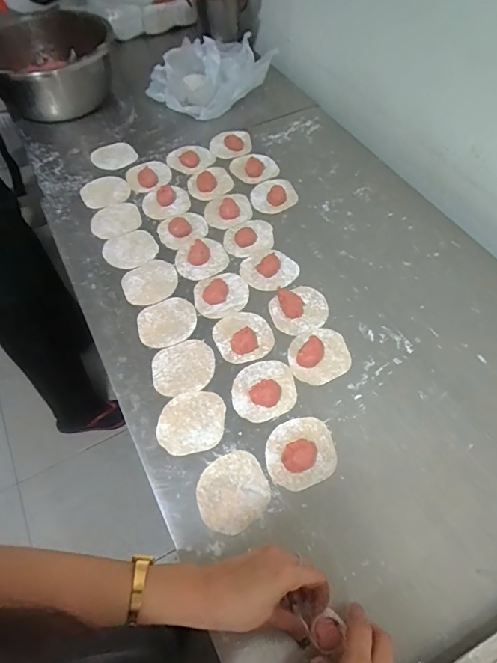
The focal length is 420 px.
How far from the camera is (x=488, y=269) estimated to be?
65.4cm

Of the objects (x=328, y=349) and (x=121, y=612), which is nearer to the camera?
(x=121, y=612)

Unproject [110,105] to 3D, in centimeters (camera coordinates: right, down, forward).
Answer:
(-31.8, -51.9, 97.3)

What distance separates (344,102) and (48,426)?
1.275 m

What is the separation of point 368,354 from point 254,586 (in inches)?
12.85

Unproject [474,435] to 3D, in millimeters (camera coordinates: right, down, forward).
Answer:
(279, 128, 520)

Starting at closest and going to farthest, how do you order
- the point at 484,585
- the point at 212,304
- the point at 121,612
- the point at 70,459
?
1. the point at 121,612
2. the point at 484,585
3. the point at 212,304
4. the point at 70,459

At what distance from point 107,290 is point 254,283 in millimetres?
232

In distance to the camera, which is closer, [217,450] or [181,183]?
[217,450]

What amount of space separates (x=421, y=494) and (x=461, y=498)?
0.147 feet

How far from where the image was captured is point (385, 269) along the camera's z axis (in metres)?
0.664

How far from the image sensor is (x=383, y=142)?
2.683 feet

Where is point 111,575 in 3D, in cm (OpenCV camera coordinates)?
(-11.4, 20.4, 35.5)

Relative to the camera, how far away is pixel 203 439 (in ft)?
1.739

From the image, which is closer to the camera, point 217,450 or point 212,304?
point 217,450

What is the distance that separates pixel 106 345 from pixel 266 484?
0.299 metres

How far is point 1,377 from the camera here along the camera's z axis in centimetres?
152.9

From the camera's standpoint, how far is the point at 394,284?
64.8 centimetres

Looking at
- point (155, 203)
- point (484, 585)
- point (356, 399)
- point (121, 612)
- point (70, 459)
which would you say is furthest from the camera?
point (70, 459)

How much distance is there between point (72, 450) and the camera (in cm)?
136.9

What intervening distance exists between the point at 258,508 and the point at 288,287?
0.323m

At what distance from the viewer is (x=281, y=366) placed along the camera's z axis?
58.2cm

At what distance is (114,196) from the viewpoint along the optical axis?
0.792m
